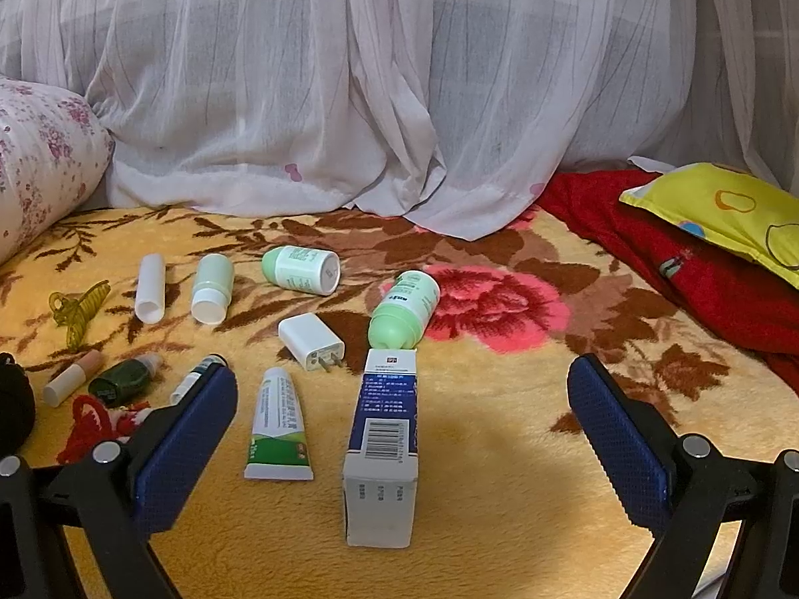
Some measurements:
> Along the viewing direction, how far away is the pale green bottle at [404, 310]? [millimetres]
It's 350 mm away.
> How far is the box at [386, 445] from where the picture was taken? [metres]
Around 0.163 m.
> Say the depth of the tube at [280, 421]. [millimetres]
Looks like 232 mm.
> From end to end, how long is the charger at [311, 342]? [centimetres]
6.1 cm, roughly.
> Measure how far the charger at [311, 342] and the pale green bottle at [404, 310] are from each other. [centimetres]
Just about 8.4 cm.
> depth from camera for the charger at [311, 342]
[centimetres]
33.6 cm.
